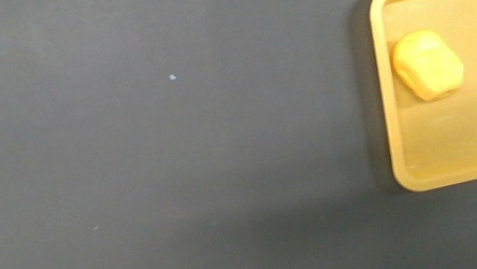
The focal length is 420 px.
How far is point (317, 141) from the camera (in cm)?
54.9
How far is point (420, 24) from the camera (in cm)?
52.2
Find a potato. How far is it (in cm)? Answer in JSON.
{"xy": [428, 65], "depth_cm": 49.0}
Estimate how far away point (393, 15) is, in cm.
51.9
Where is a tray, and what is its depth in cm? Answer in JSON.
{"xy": [389, 101], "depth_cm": 51.3}
